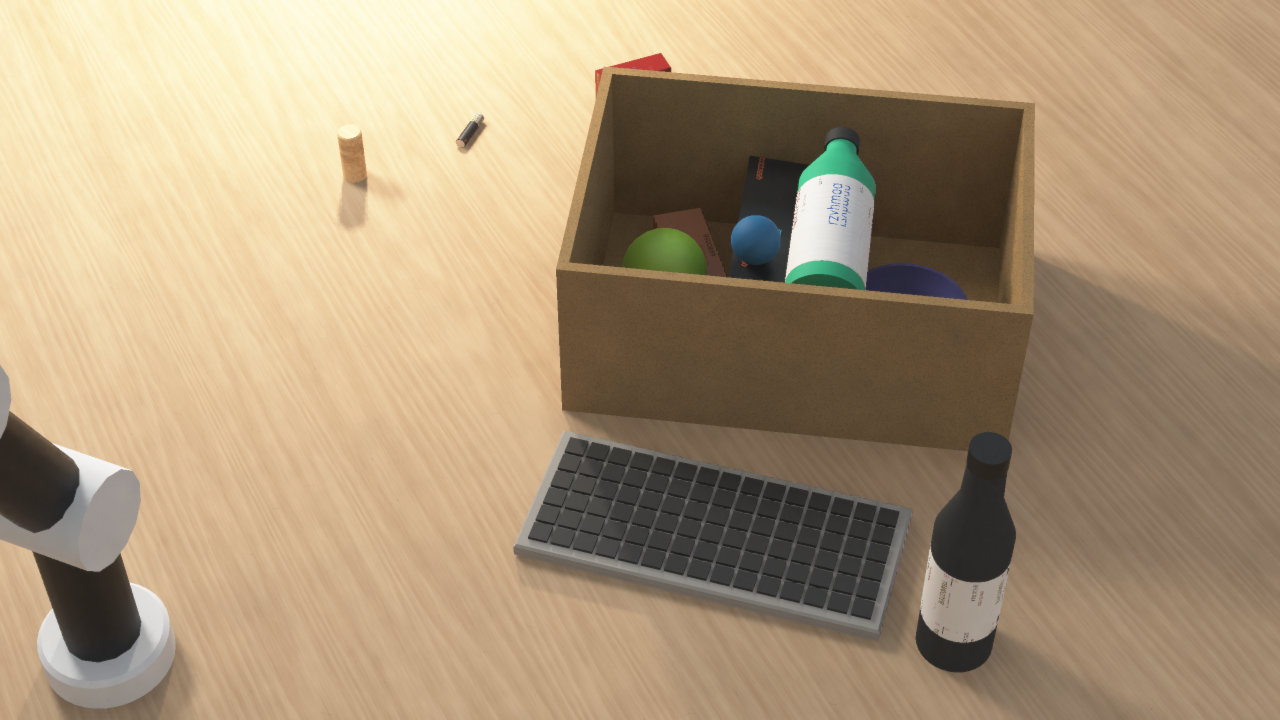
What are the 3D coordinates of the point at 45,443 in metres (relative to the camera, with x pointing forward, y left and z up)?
(1.369, 0.399, -0.056)

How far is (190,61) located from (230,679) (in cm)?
77.0

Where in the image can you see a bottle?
(968,562)

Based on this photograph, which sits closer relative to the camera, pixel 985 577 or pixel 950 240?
pixel 985 577

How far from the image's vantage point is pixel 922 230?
6.207 ft

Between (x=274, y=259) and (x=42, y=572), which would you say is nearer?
(x=42, y=572)

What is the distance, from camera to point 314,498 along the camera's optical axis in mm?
1695

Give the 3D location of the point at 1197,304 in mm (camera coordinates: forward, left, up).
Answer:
(1848, -505, 50)

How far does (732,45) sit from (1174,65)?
451mm

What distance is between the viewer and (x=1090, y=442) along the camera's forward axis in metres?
1.736

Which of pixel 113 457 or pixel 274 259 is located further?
pixel 274 259

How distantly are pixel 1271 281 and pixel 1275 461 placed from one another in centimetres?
22.0

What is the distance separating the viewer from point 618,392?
1735 millimetres

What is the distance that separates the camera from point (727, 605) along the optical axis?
1620 millimetres

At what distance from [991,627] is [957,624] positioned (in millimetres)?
33

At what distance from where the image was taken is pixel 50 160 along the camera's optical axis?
1985 millimetres

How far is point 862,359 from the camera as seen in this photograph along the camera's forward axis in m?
1.665

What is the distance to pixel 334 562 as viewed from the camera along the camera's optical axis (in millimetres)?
1649
